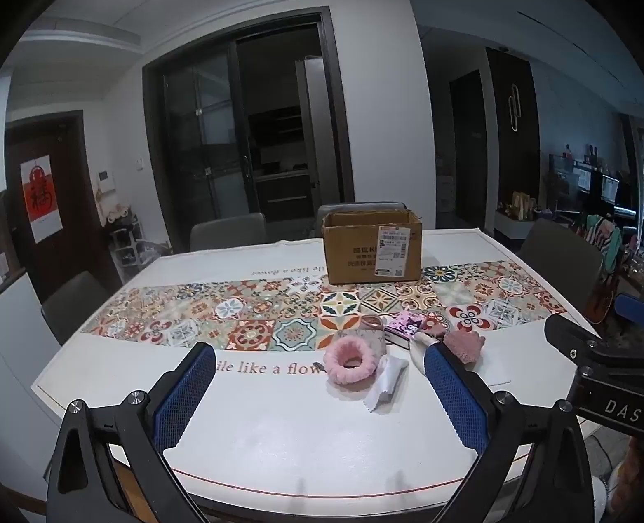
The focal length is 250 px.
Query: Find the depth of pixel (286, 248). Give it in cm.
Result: 90.1 centimetres
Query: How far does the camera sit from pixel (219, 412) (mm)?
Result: 318 millimetres
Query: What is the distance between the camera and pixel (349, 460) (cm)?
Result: 23.9 centimetres
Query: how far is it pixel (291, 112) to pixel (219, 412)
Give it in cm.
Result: 377.5 centimetres
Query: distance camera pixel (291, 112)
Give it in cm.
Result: 321.4 centimetres
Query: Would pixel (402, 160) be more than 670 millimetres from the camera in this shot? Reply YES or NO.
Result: YES
